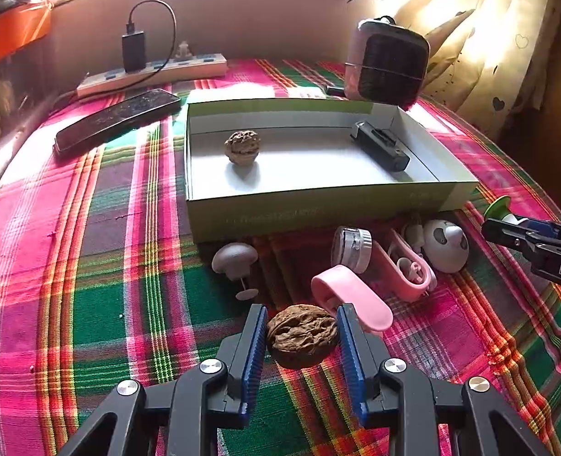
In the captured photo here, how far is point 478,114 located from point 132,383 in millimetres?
1080

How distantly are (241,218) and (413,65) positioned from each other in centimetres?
33.5

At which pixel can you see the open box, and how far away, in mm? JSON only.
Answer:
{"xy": [254, 204], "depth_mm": 159}

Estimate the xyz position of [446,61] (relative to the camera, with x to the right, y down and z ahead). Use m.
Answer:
(0.423, -0.448, 0.549)

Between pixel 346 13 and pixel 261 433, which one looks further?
pixel 346 13

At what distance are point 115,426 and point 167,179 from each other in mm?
194

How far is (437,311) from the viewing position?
0.509 ft

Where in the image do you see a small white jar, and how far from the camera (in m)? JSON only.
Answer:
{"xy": [351, 247], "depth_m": 0.154}

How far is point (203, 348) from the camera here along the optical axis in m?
0.130

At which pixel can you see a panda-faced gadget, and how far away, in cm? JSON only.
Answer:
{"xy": [445, 245], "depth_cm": 17.2}

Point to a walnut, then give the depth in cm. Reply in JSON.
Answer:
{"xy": [301, 334], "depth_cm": 10.1}

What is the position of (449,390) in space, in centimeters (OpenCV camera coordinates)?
(4.9, 4.7, 6.1)

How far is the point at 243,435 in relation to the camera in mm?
102

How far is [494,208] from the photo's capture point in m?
0.183

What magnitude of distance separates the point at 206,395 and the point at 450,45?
2.665 ft

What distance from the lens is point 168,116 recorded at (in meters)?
0.291

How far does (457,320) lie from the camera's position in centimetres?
15.0

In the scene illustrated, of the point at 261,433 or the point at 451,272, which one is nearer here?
the point at 261,433

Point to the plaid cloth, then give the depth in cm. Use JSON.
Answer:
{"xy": [117, 296], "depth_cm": 14.3}

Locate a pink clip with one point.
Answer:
[349, 296]

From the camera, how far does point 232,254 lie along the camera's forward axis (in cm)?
14.2

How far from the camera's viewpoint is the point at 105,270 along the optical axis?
0.153 metres
